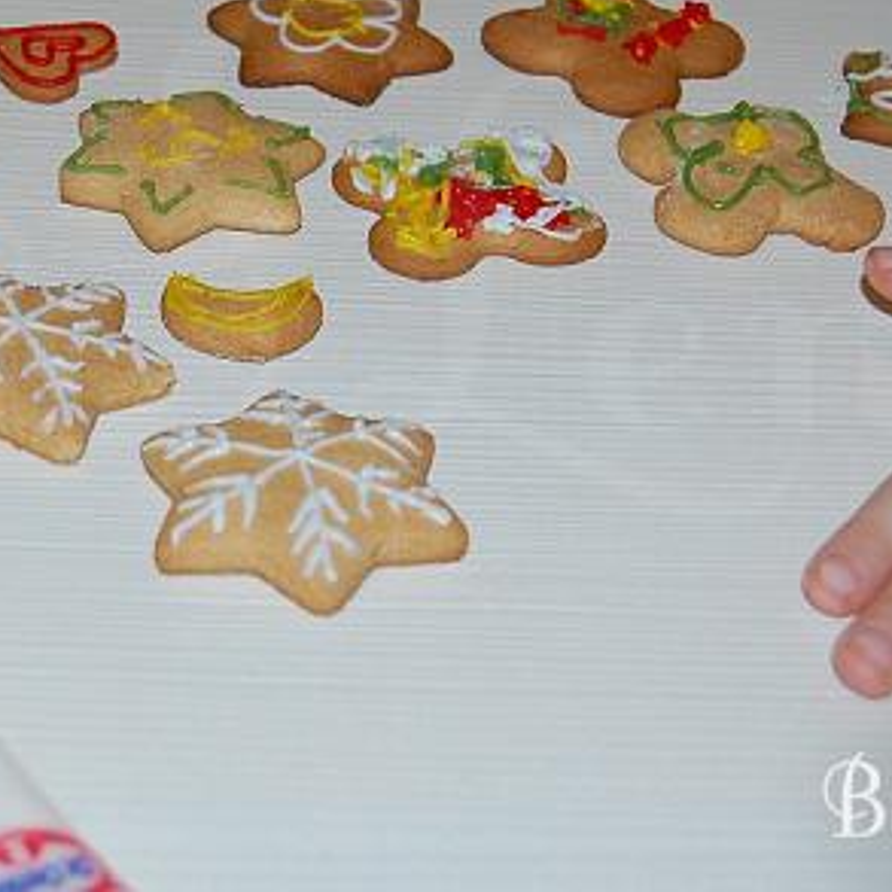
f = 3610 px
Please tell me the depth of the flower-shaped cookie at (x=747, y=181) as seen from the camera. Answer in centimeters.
92.6 centimeters

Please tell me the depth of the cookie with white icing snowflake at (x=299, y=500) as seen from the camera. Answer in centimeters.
82.1 centimeters

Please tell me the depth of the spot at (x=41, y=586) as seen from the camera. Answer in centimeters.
80.4 centimeters

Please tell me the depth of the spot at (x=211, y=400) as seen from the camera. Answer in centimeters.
85.5 centimeters

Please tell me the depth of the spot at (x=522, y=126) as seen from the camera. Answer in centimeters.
95.6 centimeters

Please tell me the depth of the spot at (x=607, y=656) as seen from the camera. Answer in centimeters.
80.1 centimeters

